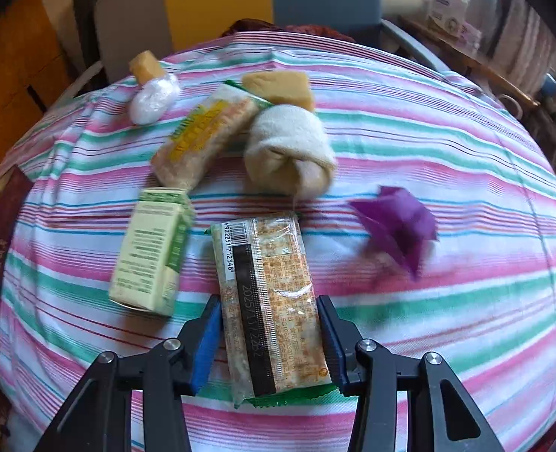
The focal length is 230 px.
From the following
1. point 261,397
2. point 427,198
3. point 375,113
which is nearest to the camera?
point 261,397

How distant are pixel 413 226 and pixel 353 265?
0.144ft

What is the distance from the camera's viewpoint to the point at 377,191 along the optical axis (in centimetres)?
15.8

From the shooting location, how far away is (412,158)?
6.86 inches

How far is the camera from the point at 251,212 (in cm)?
15.2

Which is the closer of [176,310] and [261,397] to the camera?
[261,397]

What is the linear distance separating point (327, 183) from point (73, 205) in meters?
0.234

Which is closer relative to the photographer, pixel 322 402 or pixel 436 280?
pixel 322 402

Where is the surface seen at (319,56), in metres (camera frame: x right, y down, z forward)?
(0.062, -0.248, 0.267)

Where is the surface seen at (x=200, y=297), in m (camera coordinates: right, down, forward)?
(-0.045, 0.042, 0.126)

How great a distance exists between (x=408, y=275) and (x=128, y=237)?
0.557ft

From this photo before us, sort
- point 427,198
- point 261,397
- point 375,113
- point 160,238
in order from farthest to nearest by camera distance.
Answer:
point 375,113 → point 427,198 → point 160,238 → point 261,397

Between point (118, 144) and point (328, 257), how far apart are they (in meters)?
0.242

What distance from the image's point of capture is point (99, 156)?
0.194 m

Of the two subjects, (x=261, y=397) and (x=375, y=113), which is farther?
(x=375, y=113)

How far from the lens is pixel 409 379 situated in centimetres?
6.0

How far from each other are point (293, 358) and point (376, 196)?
0.397 feet

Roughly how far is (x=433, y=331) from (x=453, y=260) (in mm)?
55

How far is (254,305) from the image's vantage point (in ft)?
0.344

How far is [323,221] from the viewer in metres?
0.147

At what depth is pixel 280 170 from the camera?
5.15 inches

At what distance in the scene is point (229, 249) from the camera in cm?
11.8

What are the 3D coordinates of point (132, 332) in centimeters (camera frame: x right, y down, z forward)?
(-9.2, 6.7, 11.4)
